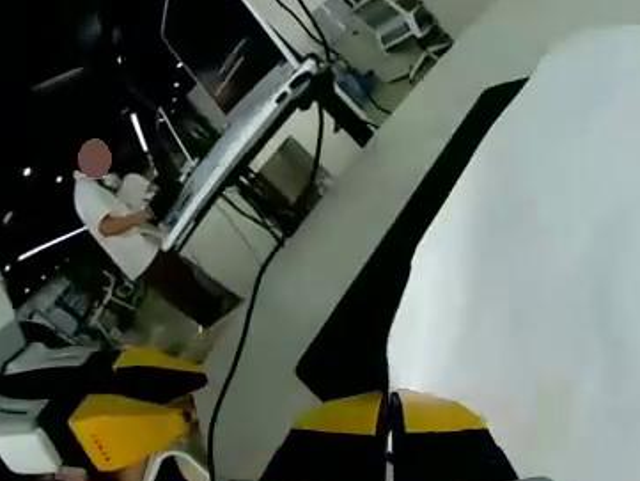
Query: Range to the point at (628, 105)? Use cm.
Result: 16.0 cm.
Query: Determine whether the point at (270, 9) or the point at (523, 455) is closer to the camera.
Result: The point at (523, 455).
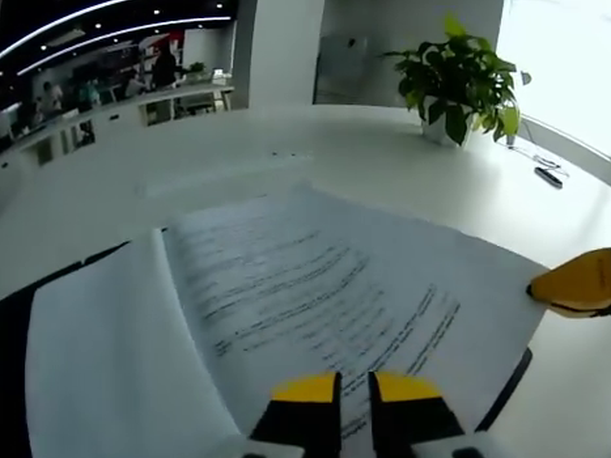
Query: Range to the leafy potted plant at (462, 79)? Use cm.
Result: 52.3 cm.
Query: Determine whether the point at (196, 35) or the point at (398, 191) is closer to the camera.
Result: The point at (398, 191).
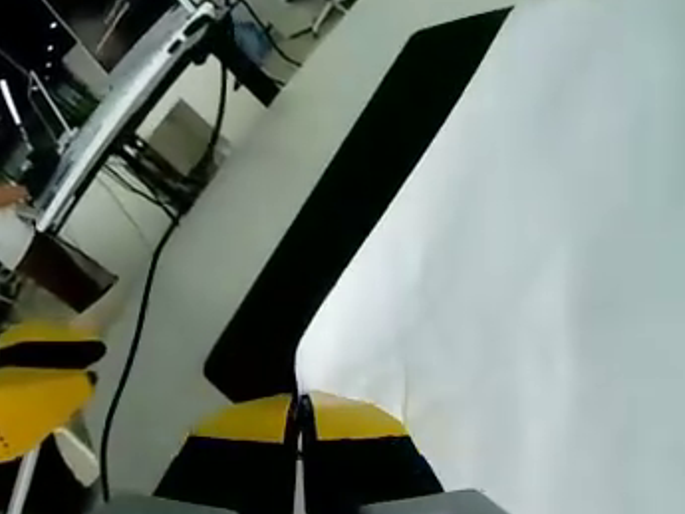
Query: Range to the blank page at (590, 247)? Use cm.
Result: 13.6 cm.
Query: Determine whether the point at (427, 183) or the point at (513, 225) is closer to the camera.
Result: The point at (513, 225).
